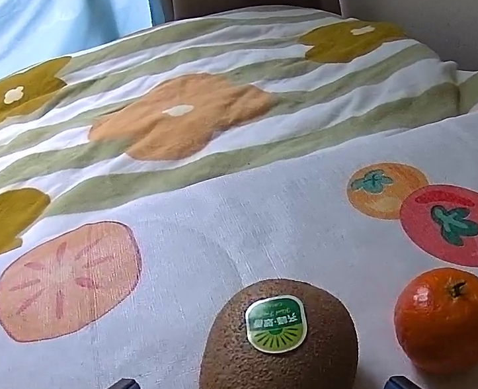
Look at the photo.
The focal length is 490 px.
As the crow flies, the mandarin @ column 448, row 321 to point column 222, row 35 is 95.7 cm.
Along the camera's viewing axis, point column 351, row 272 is 20.1 cm out.
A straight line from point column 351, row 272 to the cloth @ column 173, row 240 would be 8.7 cm long.
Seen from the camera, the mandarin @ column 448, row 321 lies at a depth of 14.4 cm.
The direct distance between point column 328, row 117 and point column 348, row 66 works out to 17.1 cm.
